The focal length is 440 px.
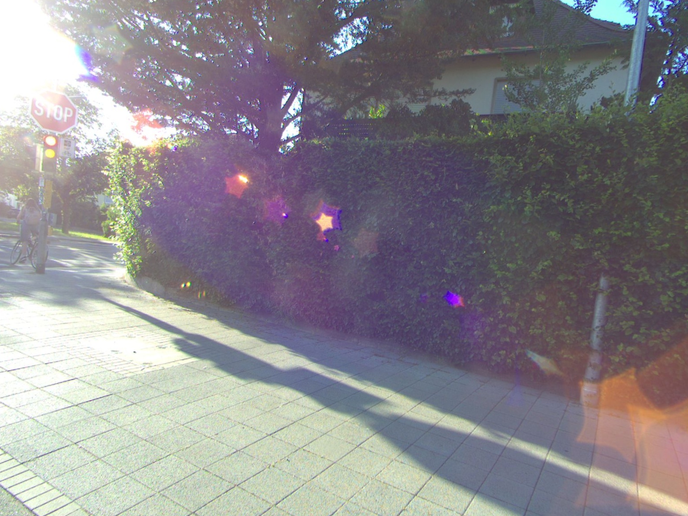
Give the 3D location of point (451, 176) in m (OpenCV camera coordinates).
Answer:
(1.36, -0.98, 5.49)

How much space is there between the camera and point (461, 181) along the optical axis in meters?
5.38

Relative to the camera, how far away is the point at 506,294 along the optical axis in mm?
5087

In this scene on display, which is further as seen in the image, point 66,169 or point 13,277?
point 66,169

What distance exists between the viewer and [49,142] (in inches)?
1434

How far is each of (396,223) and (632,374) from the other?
10.3 feet

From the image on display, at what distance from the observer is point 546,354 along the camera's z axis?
194 inches

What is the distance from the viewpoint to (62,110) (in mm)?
10486

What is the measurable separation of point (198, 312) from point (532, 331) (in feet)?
17.8

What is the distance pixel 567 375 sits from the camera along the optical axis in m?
4.83

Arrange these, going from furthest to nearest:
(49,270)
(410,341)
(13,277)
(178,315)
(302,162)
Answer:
(49,270)
(13,277)
(178,315)
(302,162)
(410,341)

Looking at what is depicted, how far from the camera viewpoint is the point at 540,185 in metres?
4.87

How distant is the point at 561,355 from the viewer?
465 cm

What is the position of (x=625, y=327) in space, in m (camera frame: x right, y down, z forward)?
(2.90, 0.69, 4.34)

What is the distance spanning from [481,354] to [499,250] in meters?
1.27

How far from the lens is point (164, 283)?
8.88m

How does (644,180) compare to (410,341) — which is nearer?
(644,180)

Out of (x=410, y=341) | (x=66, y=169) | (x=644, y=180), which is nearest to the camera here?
(x=644, y=180)

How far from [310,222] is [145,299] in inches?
155

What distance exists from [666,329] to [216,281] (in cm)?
662

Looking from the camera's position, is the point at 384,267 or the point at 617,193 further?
the point at 384,267

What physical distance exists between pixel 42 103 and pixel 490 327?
1069cm

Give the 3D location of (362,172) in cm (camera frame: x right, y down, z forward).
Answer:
(27, -118, 628)
